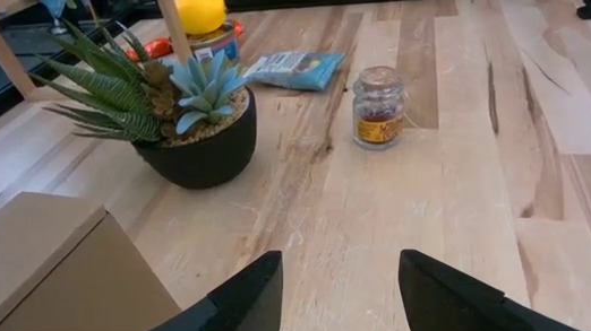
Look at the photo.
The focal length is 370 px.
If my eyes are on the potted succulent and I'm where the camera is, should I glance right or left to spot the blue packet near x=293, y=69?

right

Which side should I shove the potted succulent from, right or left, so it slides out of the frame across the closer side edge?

right

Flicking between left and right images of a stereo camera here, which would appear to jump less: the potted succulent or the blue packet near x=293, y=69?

the blue packet

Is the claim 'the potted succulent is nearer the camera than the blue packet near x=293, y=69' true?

yes

